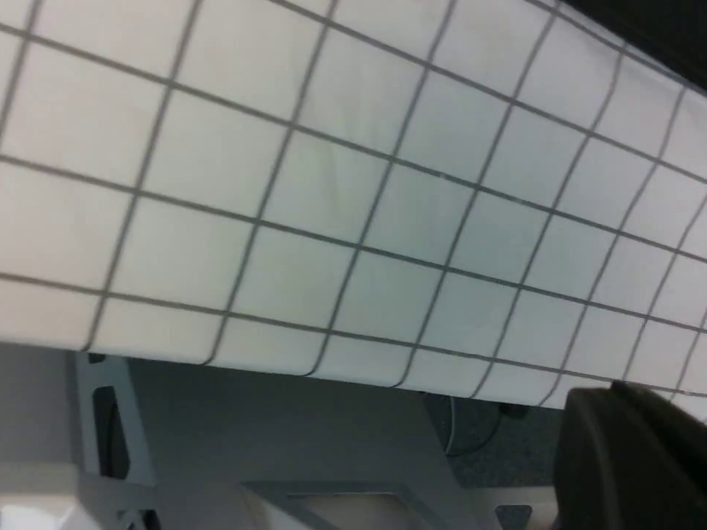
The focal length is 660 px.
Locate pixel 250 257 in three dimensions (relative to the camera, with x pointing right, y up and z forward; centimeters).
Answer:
(-4.2, 0.3, 26.9)

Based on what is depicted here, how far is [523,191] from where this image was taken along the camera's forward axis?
1.037 feet

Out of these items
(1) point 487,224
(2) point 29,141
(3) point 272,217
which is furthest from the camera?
(1) point 487,224

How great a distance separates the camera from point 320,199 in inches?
10.80

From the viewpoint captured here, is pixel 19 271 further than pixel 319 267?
No

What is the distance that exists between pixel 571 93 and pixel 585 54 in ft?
0.058

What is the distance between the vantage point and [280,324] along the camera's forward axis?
28.4 centimetres

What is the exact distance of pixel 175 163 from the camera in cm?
24.6

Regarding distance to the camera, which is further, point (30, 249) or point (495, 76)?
point (495, 76)

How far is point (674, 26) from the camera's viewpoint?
1.033 ft

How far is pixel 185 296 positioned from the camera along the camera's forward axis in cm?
26.2

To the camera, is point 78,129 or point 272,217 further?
point 272,217

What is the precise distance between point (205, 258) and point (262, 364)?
5.5 cm

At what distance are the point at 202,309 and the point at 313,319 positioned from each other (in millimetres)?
49

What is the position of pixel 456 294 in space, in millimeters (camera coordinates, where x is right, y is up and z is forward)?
(49, -14, 318)

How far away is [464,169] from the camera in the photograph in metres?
0.299

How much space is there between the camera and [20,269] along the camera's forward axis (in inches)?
9.22

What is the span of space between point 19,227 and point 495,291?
0.210 meters

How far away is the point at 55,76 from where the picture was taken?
0.221 m

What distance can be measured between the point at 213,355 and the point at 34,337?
2.67 inches

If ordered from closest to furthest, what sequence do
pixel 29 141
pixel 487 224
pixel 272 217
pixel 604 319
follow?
pixel 29 141
pixel 272 217
pixel 487 224
pixel 604 319

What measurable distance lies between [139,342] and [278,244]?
0.067 metres

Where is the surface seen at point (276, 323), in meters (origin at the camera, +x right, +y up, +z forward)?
(-0.033, -0.025, 0.283)
